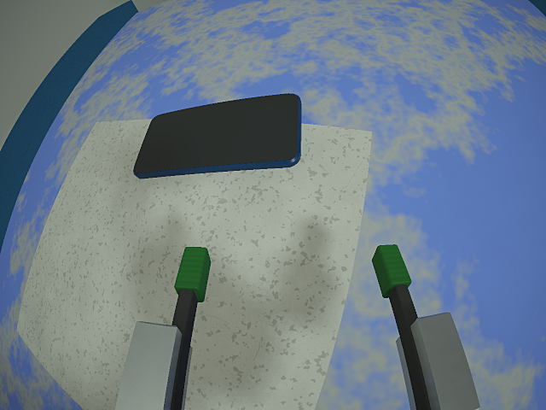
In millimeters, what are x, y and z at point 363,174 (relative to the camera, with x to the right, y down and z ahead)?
(65, -22, 180)

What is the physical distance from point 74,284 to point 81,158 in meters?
0.16

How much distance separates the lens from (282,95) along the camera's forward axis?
8.55 inches

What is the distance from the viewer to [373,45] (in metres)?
0.24

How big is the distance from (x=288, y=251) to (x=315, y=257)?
0.02 meters

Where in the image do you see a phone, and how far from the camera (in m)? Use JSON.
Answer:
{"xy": [223, 137], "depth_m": 0.211}

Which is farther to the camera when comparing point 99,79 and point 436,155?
point 99,79

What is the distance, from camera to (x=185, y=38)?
13.17 inches

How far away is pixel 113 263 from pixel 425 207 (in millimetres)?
250

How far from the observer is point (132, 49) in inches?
14.82

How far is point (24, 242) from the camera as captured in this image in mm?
245

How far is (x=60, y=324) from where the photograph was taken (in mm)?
182

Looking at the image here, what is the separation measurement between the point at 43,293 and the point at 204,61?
13.22 inches

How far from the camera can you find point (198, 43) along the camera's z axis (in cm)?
31.5

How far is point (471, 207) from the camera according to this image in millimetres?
152

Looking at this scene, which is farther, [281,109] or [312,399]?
[281,109]

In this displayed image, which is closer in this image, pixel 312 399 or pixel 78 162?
pixel 312 399

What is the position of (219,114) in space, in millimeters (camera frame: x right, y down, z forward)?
(-48, -81, 224)
